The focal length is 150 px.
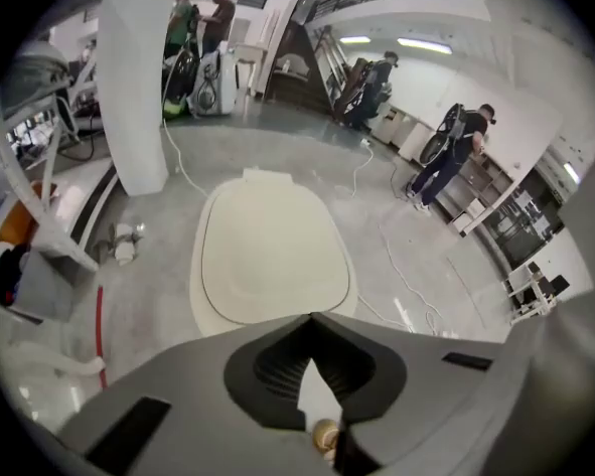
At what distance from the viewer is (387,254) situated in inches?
30.83

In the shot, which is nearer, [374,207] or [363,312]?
[363,312]

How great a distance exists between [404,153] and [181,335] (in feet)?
10.470

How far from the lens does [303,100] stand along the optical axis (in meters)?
1.890

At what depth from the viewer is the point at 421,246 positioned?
3.184 ft

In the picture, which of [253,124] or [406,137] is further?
[406,137]

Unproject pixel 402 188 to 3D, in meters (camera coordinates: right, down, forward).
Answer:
(1.310, -0.626, 1.628)

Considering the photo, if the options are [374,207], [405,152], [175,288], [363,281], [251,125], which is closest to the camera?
[175,288]

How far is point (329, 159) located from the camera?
3.313 feet

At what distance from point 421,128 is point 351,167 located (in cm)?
196.0

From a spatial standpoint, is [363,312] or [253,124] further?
[253,124]

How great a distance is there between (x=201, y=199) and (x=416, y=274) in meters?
1.249

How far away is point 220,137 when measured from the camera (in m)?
0.663

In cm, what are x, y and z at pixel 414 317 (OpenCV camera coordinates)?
(54.9, 37.7, 55.7)

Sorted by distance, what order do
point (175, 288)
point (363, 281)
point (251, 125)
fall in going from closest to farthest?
point (175, 288), point (363, 281), point (251, 125)

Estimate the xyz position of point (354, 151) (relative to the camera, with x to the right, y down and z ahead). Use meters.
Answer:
(0.435, -0.666, 1.028)

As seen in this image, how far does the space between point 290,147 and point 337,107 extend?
214.0cm

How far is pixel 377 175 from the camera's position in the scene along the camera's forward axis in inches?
51.13

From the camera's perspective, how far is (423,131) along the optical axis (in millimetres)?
1653

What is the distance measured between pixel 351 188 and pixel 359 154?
0.923 ft

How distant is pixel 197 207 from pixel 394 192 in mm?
1803

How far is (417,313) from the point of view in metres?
0.575

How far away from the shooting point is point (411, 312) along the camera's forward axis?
0.572 metres
